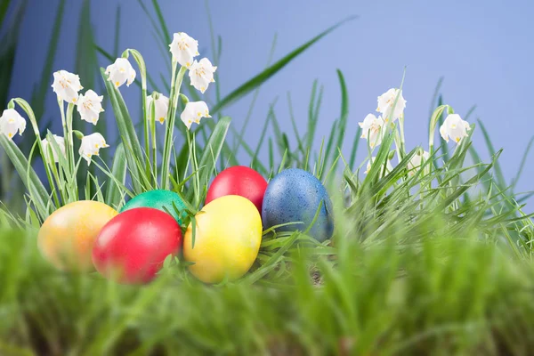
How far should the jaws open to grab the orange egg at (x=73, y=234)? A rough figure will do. 5 cm
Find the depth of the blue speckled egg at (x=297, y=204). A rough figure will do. 52 cm
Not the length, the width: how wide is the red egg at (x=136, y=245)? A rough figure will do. 4 cm
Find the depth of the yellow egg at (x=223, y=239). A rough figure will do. 47 cm
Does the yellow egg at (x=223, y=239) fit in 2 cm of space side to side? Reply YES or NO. NO
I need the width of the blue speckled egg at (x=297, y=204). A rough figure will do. 4 cm
